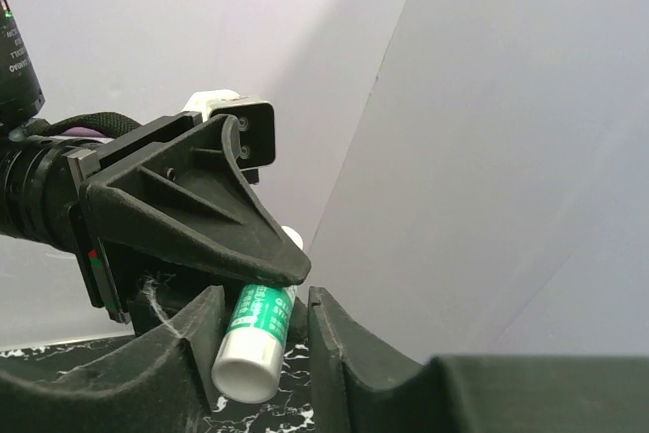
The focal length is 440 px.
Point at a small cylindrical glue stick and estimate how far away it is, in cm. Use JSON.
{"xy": [249, 360], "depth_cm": 11.9}
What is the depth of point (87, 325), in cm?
75.8
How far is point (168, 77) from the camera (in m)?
0.594
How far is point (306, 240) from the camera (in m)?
0.922
